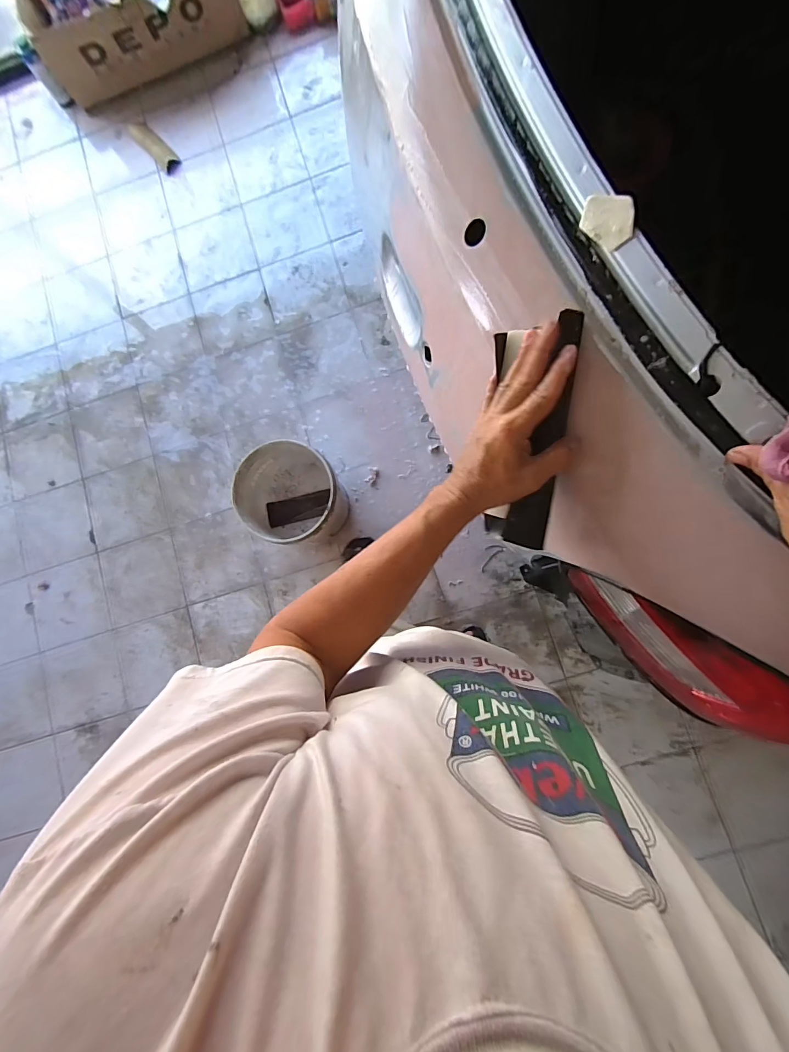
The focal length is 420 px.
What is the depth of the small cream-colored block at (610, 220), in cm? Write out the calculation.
Edge pixels: (608, 194), (608, 253)
Real size ~ 5.2 cm
Size in pixels = 253 - 194 = 59 px
Distance from the camera = focal length * real size / size in pixels = 420 * 5.2 / 59 = 37.0 cm
